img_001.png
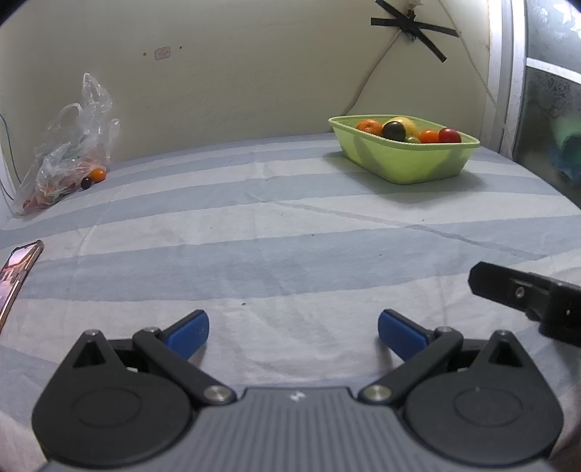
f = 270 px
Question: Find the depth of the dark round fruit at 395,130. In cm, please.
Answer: 27.1 centimeters

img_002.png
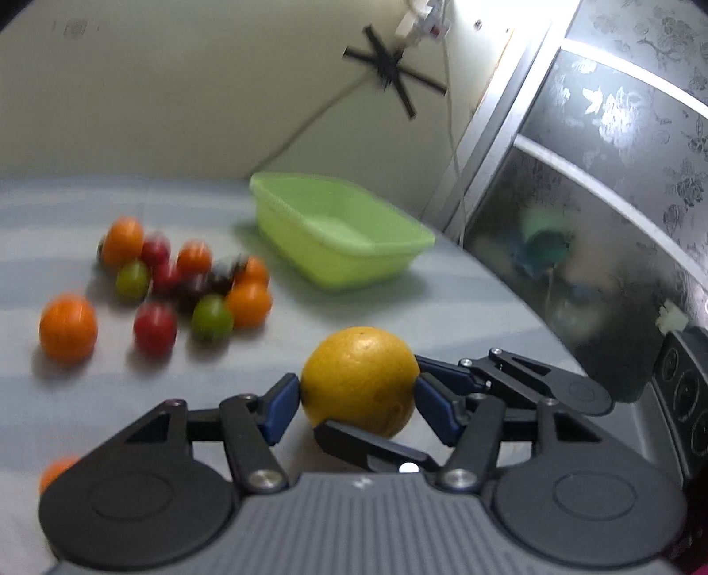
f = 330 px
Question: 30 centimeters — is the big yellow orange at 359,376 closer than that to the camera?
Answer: yes

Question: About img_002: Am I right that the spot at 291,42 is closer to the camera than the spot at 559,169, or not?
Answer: yes

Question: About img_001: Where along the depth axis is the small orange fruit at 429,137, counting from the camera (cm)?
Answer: 29.0 centimeters

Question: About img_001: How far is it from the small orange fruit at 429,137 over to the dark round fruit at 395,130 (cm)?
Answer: 5.8 centimeters

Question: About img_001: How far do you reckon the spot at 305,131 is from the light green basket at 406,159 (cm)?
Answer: 31.8 centimeters

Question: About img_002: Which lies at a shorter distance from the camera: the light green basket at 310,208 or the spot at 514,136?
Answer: the light green basket at 310,208

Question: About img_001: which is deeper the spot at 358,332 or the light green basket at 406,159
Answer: the light green basket at 406,159

